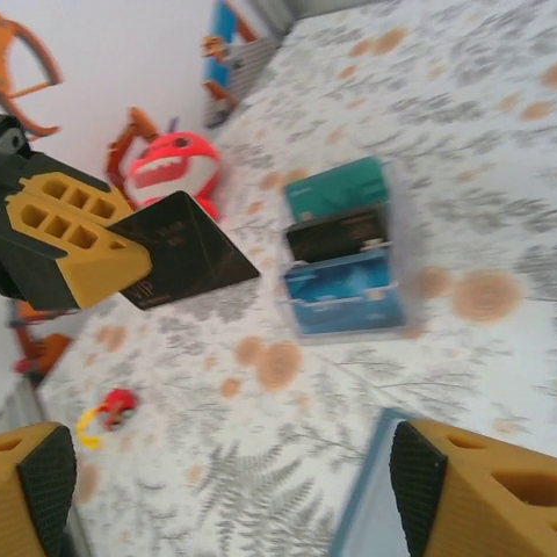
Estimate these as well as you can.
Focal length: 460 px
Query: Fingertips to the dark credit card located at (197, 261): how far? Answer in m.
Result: 0.118
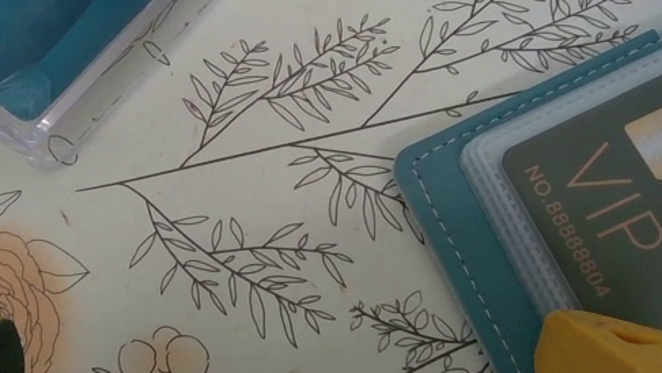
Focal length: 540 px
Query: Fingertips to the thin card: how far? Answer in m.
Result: 0.066
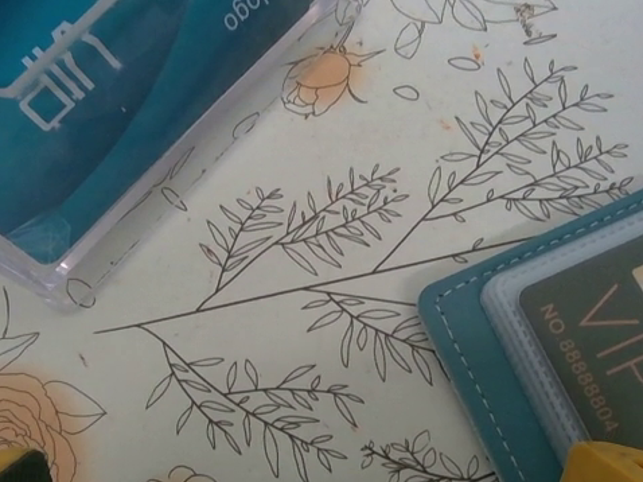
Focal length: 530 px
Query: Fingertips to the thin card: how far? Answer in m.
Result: 0.067
